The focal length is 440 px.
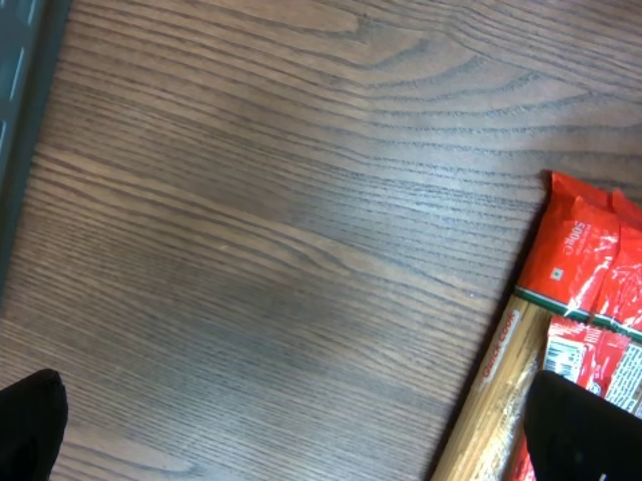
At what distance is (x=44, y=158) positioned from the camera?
0.798ft

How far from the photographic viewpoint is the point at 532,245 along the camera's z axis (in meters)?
0.245

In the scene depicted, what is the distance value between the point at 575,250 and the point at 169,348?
0.229 metres

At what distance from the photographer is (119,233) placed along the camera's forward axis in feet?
0.814

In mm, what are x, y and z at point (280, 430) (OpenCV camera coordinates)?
(-25, 116, 261)

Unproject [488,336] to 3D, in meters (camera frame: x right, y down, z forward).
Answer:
(0.096, 0.055, 0.258)

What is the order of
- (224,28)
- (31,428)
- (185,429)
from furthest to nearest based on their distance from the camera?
(185,429) → (224,28) → (31,428)

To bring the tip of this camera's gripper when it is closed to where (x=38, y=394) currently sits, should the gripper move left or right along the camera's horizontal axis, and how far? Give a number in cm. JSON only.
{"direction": "left", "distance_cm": 4.7}

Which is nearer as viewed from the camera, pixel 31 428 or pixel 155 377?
pixel 31 428

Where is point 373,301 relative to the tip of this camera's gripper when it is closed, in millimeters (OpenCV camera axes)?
(38, 1, 160)

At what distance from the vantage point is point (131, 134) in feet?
0.798

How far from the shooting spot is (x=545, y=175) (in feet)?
0.820

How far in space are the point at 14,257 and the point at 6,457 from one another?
222 mm

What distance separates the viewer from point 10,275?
24.9 cm

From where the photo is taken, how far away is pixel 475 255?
0.253 metres

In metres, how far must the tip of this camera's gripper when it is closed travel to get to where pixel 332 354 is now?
0.166

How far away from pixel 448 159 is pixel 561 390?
0.181m

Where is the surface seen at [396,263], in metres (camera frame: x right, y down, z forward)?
(0.043, 0.013, 0.253)

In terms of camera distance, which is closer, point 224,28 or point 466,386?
point 224,28

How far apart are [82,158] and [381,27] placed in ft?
0.611

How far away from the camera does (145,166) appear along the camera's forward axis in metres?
0.245

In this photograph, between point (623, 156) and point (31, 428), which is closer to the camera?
point (31, 428)

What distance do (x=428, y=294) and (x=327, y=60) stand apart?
14.4 cm

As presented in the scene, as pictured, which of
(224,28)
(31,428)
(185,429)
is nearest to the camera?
(31,428)

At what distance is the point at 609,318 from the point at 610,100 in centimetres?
11.9

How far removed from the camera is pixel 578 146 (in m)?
0.249

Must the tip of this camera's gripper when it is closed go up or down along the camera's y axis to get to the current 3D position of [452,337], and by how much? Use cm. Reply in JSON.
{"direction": "down", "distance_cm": 2.2}
